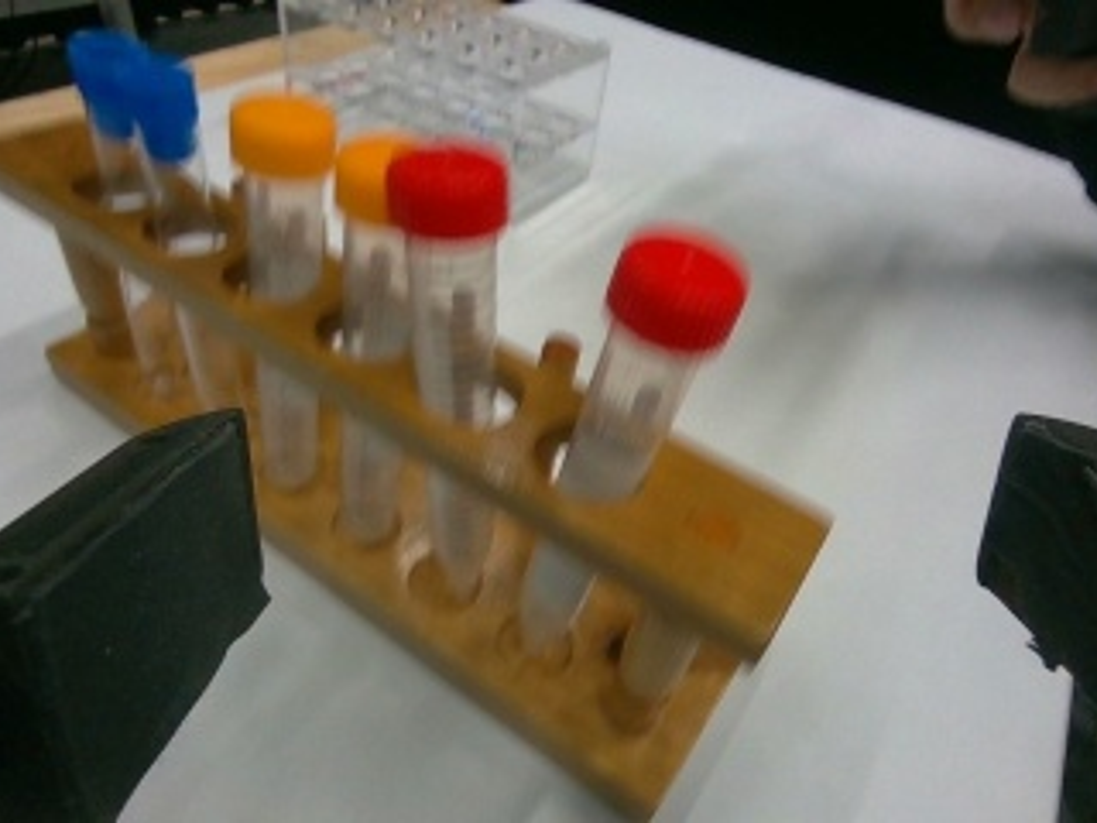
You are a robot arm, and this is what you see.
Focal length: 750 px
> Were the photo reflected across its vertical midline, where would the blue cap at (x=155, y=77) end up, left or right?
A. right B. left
A.
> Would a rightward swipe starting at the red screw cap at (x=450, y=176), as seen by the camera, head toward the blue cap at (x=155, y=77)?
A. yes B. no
B.
